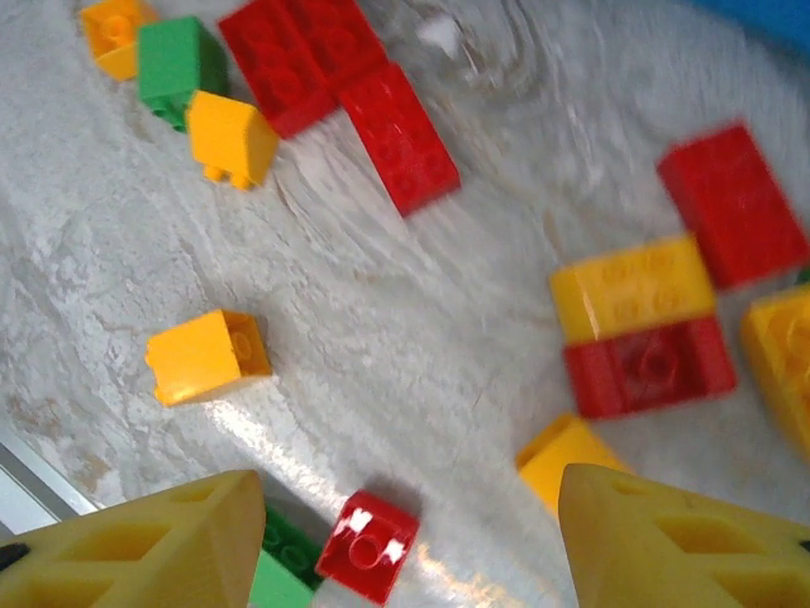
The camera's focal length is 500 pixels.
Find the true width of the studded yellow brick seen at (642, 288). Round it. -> About 3 cm across.
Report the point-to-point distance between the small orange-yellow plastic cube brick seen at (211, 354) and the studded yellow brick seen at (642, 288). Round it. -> Best guess: 18 cm.
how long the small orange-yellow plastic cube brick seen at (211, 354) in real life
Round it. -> I make the small orange-yellow plastic cube brick seen at (211, 354) about 5 cm.
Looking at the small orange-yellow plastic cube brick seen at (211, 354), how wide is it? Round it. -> Just about 3 cm.
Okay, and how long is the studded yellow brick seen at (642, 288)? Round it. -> 6 cm, roughly.
